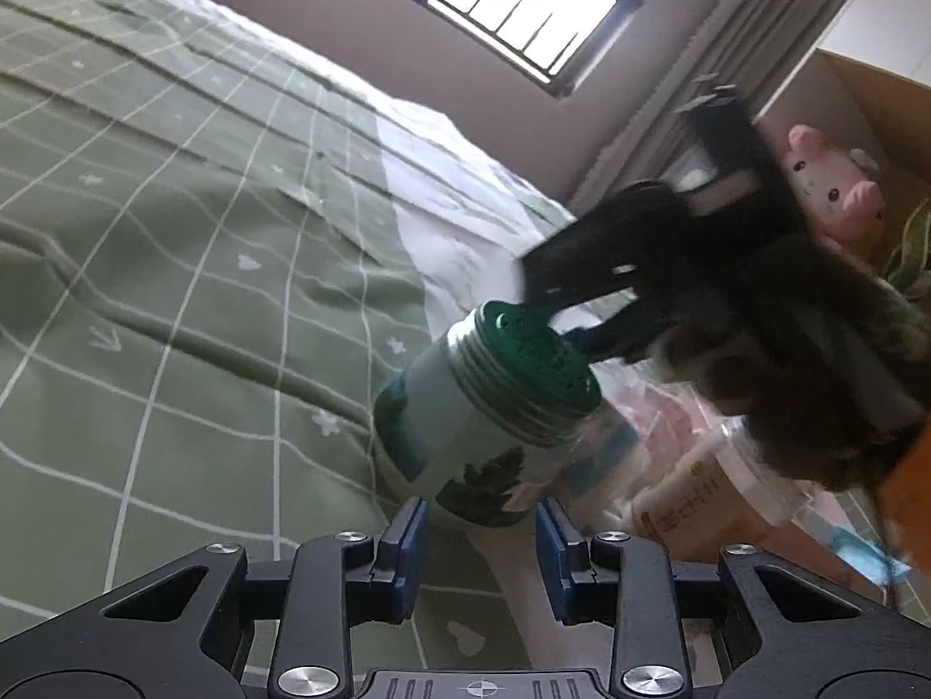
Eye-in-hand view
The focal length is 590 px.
**If this photo were rotated 90 degrees clockwise, would the green-lidded jar at (476, 426) be above or below the pink plush at (840, 200)?**
above

**If a robot used the pink plush at (840, 200)'s position as its estimate of where the green-lidded jar at (476, 426) is, which way would that estimate be off in the image, left or right?**
right

**If the image is read out row by row starting from the top, is the pink plush at (840, 200) reached after the green-lidded jar at (476, 426)?**
no

**To bring the camera into contact with one of the pink plush at (840, 200) or the green-lidded jar at (476, 426), which needs less travel?**
the green-lidded jar

